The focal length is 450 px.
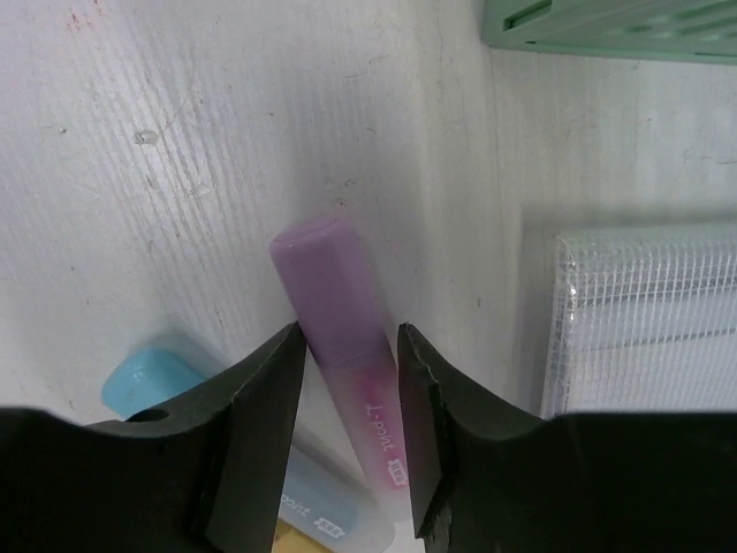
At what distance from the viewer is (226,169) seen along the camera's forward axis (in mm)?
129

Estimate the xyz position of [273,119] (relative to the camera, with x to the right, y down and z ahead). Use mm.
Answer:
(-27, -46, 125)

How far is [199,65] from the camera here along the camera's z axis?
119mm

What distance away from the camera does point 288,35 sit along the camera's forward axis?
4.66 inches

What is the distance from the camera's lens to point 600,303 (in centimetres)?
13.4

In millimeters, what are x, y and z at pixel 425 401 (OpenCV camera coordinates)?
(10, 22, 84)

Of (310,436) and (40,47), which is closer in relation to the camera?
(40,47)

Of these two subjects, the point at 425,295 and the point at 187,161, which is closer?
the point at 187,161

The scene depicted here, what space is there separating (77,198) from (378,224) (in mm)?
87

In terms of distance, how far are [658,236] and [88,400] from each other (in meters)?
0.190

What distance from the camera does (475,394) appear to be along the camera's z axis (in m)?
0.087

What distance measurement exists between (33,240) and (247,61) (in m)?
0.081

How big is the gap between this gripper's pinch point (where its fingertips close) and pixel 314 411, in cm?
3.4

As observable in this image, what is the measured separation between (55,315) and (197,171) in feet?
0.214

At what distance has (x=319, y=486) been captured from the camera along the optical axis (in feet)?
0.510

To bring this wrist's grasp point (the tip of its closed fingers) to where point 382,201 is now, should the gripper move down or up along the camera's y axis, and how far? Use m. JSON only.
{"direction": "up", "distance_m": 0.041}

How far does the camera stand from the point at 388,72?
12.4 cm

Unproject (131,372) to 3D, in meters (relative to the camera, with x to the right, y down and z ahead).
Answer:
(-0.071, 0.027, 0.134)

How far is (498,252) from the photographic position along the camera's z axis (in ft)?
0.478

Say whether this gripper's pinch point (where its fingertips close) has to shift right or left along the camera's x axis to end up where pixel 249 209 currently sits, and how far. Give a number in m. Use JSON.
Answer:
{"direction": "left", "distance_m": 0.029}

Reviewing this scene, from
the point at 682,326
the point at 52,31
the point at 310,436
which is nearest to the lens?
the point at 52,31

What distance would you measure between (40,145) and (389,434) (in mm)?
135

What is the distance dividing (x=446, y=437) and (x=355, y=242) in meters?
0.082

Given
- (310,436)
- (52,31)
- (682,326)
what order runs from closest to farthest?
(52,31) → (682,326) → (310,436)

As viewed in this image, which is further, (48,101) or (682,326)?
(682,326)

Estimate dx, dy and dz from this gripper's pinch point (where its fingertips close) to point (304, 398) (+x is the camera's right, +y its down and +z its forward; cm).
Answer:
(-1.6, 2.4, 0.9)

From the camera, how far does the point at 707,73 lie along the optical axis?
13.2cm
